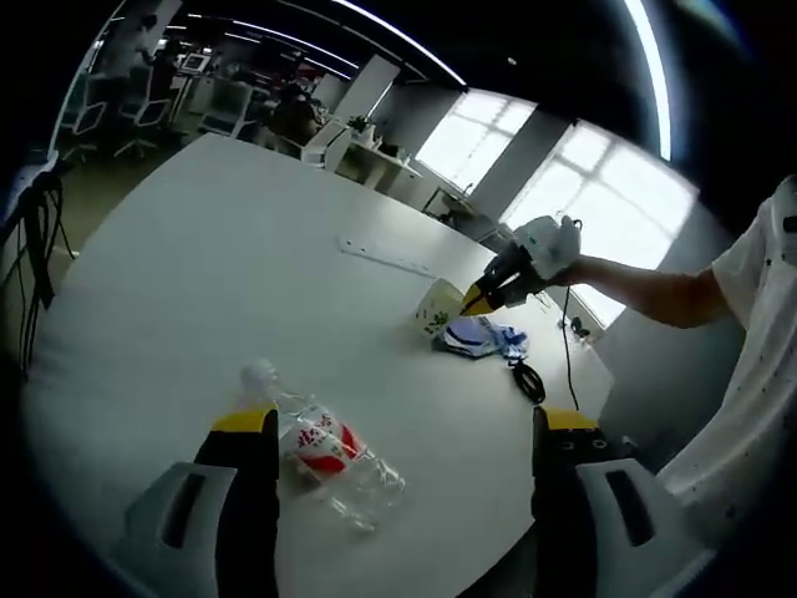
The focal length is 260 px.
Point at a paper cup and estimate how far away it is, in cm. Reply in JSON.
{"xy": [441, 305], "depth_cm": 38.1}
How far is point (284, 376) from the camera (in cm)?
23.7
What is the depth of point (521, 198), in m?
2.788
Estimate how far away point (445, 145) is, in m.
3.920
